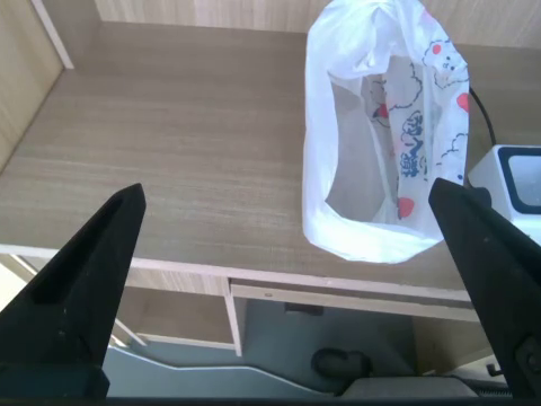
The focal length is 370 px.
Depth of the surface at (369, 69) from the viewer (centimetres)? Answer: 56.2 centimetres
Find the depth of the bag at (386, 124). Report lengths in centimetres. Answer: 53.6 centimetres
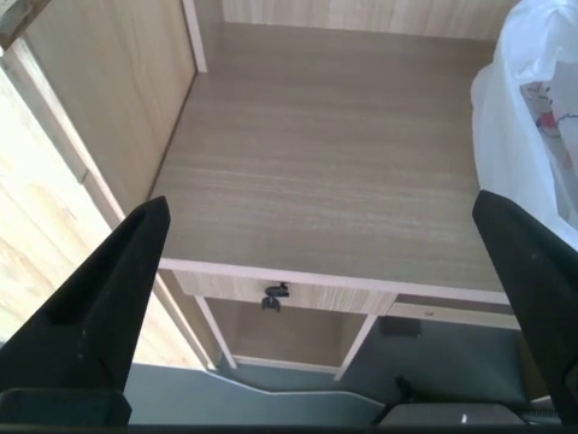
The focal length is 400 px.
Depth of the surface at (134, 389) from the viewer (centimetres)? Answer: 101.2 centimetres
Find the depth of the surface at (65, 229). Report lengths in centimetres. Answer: 42.9 centimetres
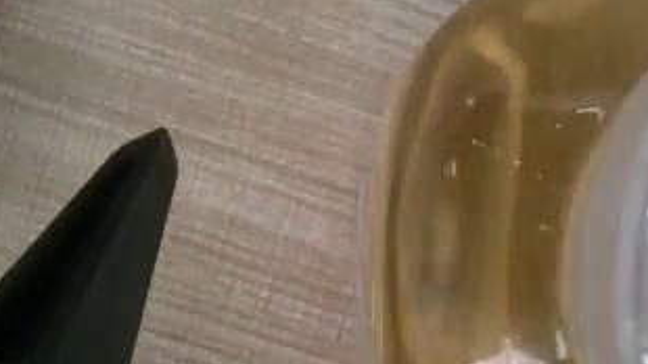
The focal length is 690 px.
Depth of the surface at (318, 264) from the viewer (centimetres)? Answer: 20.6 centimetres
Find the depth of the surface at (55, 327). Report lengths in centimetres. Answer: 8.4 centimetres
